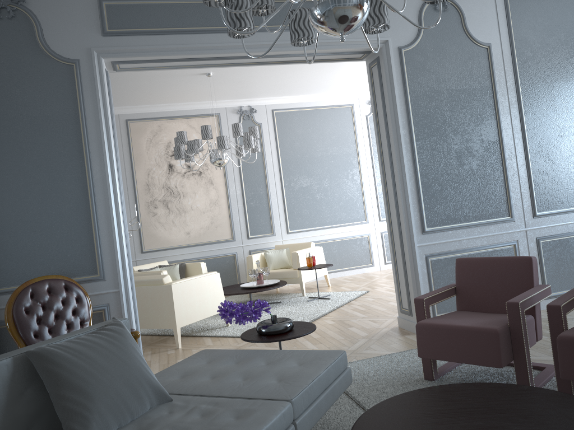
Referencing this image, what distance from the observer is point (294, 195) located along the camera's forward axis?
7.32m

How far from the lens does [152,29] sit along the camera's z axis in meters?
3.35

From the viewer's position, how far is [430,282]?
3.76 metres

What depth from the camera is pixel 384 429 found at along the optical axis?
5.57 feet

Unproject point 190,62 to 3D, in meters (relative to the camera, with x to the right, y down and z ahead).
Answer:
(-0.69, -1.03, 3.57)

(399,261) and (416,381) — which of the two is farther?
(399,261)

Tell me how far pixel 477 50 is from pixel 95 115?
2940 millimetres

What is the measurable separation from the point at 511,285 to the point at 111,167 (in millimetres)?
2537

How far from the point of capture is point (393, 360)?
3.16 m

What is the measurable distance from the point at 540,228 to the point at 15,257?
3850mm

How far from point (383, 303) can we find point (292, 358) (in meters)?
2.99

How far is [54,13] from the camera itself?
3.21 m

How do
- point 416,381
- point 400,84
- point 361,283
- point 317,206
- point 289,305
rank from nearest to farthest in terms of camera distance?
point 416,381
point 400,84
point 289,305
point 361,283
point 317,206

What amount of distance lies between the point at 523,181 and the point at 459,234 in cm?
73

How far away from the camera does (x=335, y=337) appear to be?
3949mm

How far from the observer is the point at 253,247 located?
713cm

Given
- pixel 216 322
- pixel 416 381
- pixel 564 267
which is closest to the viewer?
pixel 416 381

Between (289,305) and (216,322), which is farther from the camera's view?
(289,305)

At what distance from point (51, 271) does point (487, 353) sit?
2.56 meters

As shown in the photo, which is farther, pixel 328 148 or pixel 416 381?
pixel 328 148

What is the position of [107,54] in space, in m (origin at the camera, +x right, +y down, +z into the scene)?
(-1.18, -1.01, 3.29)

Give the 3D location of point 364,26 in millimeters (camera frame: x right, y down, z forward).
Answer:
(348, -808, 2225)

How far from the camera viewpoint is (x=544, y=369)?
2628 millimetres
